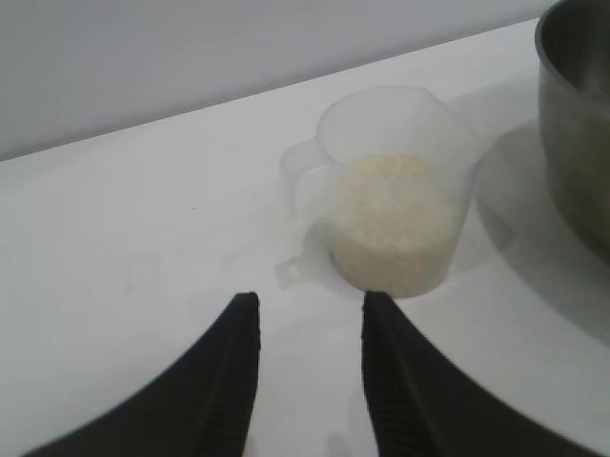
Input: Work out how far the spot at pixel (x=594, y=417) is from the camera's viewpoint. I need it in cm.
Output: 18.7
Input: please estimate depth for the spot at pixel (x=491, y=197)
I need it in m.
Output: 0.285
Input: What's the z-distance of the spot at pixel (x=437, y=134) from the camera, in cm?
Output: 25.4
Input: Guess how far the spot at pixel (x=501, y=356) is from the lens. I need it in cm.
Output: 20.8
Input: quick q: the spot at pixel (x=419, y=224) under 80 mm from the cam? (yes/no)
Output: No
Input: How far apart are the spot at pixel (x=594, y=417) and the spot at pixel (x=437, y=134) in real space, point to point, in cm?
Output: 14.2
